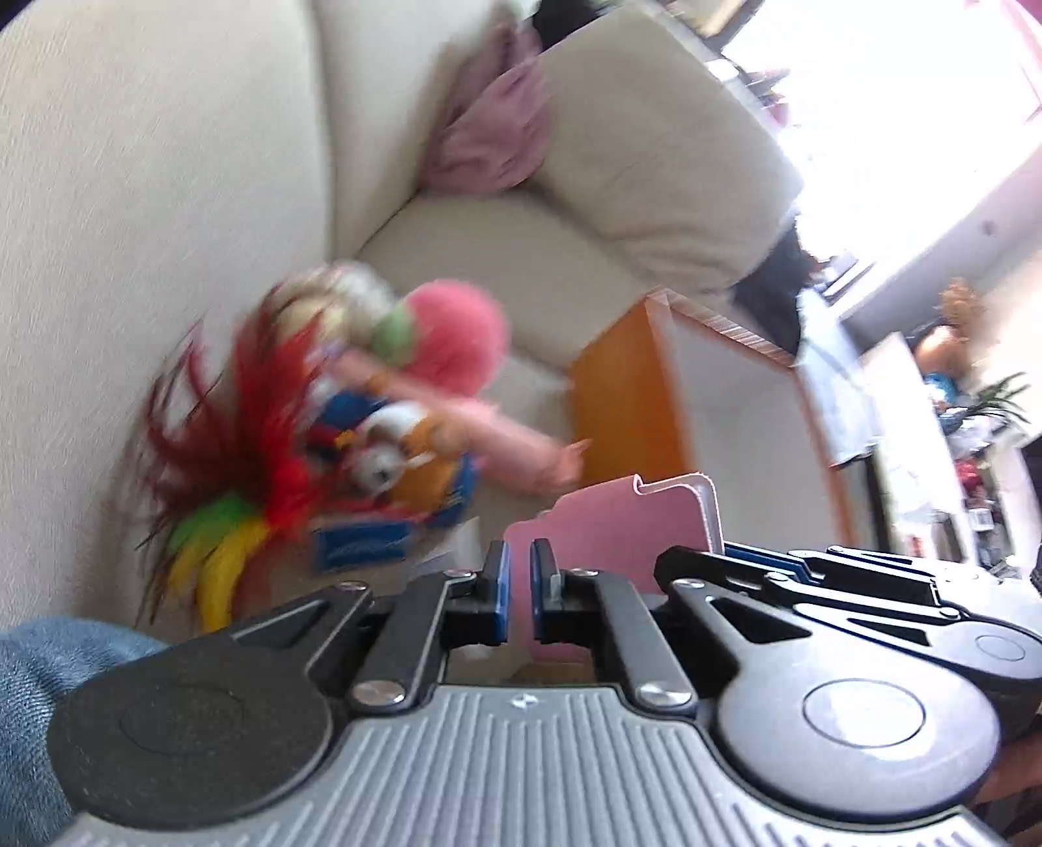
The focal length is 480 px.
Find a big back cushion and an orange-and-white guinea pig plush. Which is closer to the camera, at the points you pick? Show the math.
Big back cushion: pixel (164, 157), depth ≈ 14.4 cm
Orange-and-white guinea pig plush: pixel (432, 445), depth ≈ 26.4 cm
Comparison: 14.4 < 26.4
Closer to the camera: big back cushion
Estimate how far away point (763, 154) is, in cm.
53.5
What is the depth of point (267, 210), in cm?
24.0
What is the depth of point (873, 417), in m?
1.880
